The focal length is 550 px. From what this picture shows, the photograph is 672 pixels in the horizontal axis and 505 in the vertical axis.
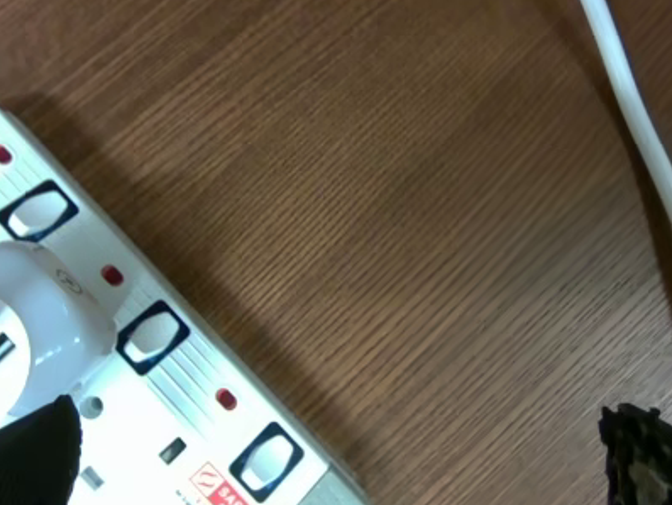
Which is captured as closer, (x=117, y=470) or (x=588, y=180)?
(x=117, y=470)

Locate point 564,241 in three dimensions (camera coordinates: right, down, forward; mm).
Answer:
(88, -4, 210)

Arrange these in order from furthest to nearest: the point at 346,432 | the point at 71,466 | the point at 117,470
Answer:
1. the point at 346,432
2. the point at 117,470
3. the point at 71,466

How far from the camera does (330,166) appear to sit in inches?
8.15

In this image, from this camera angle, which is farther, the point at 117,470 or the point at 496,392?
the point at 496,392

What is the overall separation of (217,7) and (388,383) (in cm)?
15.6

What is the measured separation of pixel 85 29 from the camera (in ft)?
0.672

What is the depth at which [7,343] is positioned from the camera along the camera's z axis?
140mm

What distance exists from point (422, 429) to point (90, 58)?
18.5 centimetres

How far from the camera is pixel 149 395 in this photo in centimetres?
17.4

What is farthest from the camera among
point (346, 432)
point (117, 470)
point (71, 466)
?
point (346, 432)

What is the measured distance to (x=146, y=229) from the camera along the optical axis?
0.202m

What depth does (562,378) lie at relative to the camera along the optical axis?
0.207m

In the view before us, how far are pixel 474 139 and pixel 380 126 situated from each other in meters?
0.037

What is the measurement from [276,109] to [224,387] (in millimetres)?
103

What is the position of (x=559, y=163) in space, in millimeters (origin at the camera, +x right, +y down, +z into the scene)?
(87, -35, 211)

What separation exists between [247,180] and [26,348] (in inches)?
3.71

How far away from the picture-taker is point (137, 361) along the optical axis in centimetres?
17.5

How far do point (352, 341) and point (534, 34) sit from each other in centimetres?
14.0

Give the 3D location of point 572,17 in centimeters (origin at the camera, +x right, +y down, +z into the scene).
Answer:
(9.6, -9.5, 21.5)

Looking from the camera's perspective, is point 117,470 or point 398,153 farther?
point 398,153

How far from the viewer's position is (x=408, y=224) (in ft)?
0.680

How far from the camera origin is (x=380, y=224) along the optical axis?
20.7cm
